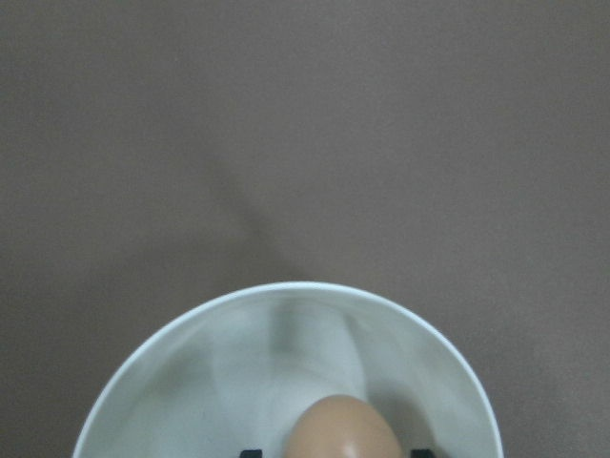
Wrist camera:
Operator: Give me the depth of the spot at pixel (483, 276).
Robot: approx. 175 millimeters
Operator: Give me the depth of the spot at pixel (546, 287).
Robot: approx. 179 millimeters
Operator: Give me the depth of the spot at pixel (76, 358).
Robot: approx. 157 millimeters
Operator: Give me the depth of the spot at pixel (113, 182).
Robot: approx. 157 millimeters
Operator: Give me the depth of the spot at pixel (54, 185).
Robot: approx. 155 millimeters
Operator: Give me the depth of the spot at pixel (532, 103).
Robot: approx. 176 millimeters
